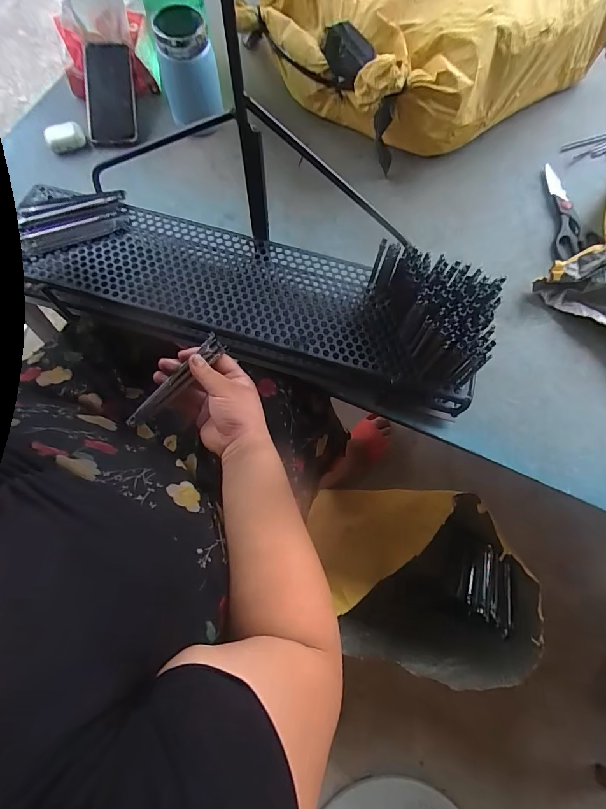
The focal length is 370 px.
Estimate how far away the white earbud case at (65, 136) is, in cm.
60.4
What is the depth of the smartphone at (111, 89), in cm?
61.4
